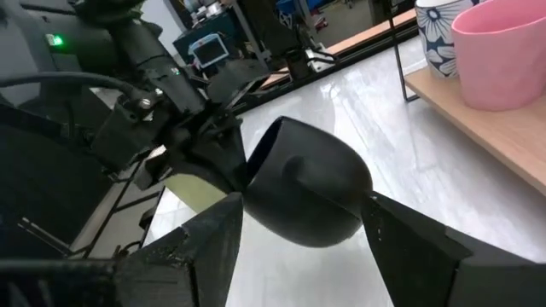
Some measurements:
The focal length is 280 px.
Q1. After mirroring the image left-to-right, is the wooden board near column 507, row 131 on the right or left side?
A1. left

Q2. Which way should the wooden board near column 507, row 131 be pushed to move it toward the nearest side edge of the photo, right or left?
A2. right

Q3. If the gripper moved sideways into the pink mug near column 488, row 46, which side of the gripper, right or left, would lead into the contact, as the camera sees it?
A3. right

